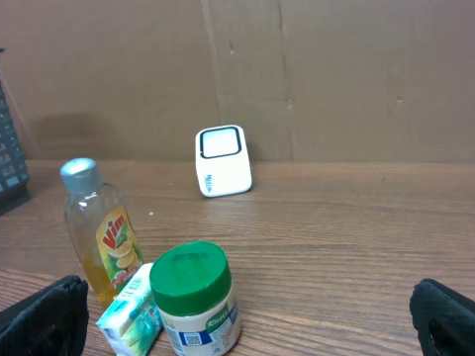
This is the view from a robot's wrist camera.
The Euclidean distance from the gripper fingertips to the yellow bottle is 259 millimeters.
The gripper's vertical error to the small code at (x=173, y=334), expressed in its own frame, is 160 millimeters down.
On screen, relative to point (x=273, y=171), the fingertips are lower.
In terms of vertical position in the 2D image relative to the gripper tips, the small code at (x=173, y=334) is further down.
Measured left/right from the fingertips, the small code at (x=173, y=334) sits 72 millimeters to the left.
